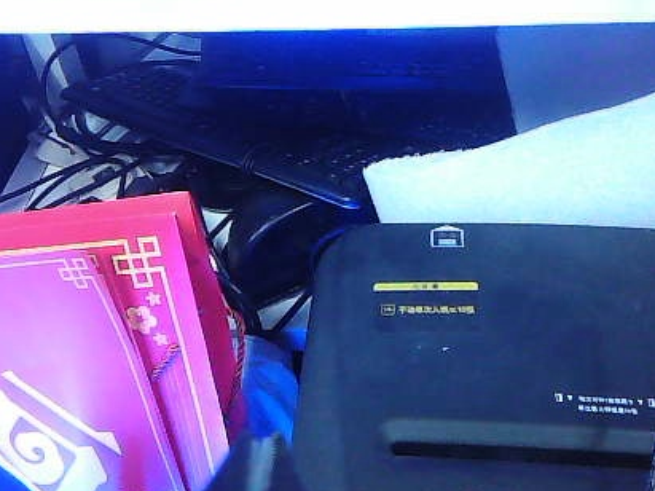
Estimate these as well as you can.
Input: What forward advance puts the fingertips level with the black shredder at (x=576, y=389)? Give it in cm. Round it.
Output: ~23cm
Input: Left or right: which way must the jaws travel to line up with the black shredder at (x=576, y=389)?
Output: right
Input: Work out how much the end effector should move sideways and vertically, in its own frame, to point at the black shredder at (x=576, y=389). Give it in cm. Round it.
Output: right 15cm / down 25cm
